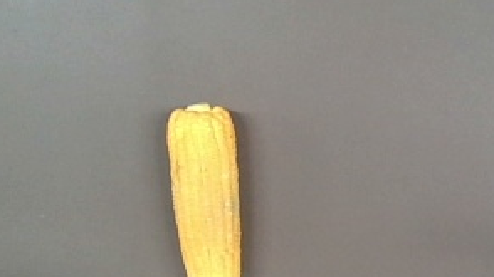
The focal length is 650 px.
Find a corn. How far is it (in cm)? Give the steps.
Pixel: (202, 128)
Opposite edges: (173, 207), (237, 201)
Span in pixels = √((237 - 173)² + (207 - 201)²) = 64 px
Actual span ≈ 4.8 cm
Distance from the camera = focal length · actual span / span in pixels = 650 · 4.8 / 64 = 48.8 cm
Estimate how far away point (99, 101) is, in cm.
51.0
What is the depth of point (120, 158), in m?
0.519
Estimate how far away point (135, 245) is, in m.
0.533
